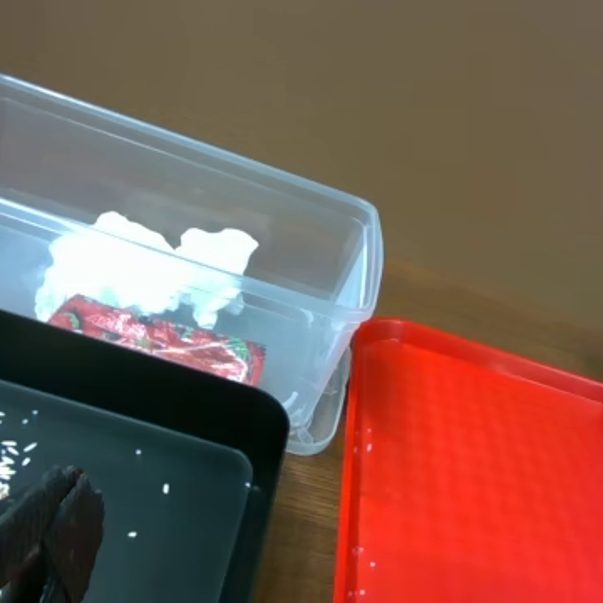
Q: Where's the red wrapper relative to the claw, left or right? Reply in plain English.
A: Aligning the TCP with the red wrapper requires a shift to the left.
Q: If the gripper were to line up with the red serving tray at x=496, y=443, would it shift left or right? Reply in plain English.
A: In this image, the red serving tray at x=496, y=443 sits on the gripper's right.
Q: Fingertips to the black tray at x=116, y=401, what's the distance? Reply in plain English.
A: From the fingertips, the distance to the black tray at x=116, y=401 comes to 247 mm.
